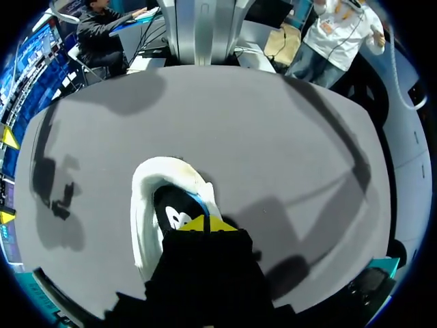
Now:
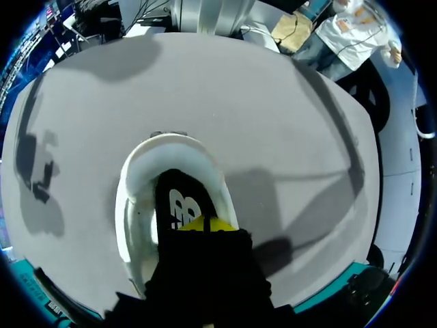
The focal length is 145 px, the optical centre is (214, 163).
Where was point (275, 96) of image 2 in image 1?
[271, 115]
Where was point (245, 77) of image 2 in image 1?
[241, 101]
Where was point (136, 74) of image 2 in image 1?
[146, 107]
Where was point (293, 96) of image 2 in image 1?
[288, 111]
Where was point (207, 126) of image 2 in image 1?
[211, 150]
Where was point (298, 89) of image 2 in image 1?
[292, 103]
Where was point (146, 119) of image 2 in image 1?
[158, 147]
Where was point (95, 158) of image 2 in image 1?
[113, 181]
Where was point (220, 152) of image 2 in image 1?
[224, 171]
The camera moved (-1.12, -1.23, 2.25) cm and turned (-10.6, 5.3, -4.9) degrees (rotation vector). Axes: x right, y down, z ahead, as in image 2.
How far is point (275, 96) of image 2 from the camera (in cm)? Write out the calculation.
Same point in image 1: (271, 115)
Lens distortion: too large to triangulate
Depth by eye ≈ 21.6 cm
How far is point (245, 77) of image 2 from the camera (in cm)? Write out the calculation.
Same point in image 1: (241, 101)
Lens distortion: too large to triangulate
Depth by eye ≈ 21.0 cm
